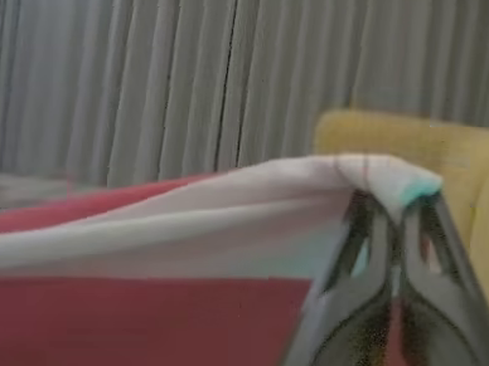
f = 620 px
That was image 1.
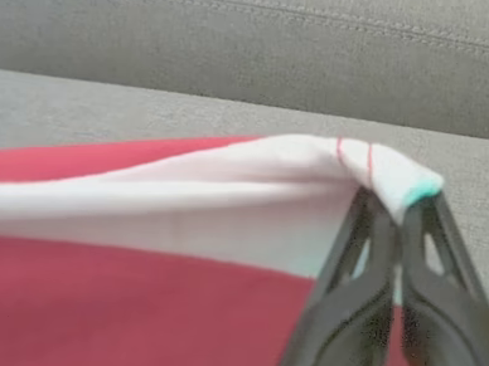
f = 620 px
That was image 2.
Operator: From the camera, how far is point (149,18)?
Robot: 0.49 metres
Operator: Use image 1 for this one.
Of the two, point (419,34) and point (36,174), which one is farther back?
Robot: point (36,174)
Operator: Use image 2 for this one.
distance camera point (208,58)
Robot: 0.49 metres
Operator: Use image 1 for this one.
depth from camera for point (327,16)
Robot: 3.53 metres
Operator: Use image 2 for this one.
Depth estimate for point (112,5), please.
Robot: 0.50 metres
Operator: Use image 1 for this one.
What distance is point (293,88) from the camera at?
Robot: 3.62 metres
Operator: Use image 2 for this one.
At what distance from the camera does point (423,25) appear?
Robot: 0.44 metres
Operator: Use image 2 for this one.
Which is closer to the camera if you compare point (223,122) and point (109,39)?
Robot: point (223,122)
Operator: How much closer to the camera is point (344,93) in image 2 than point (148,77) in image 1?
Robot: 3.36 metres
